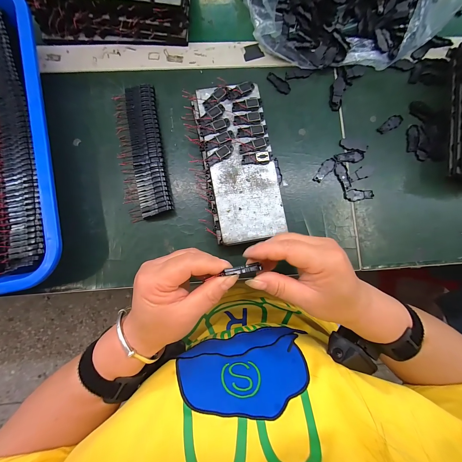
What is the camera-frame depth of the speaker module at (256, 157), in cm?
26.2
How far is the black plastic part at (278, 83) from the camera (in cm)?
30.5
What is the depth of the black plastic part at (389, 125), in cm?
30.1
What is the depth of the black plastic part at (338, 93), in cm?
30.6
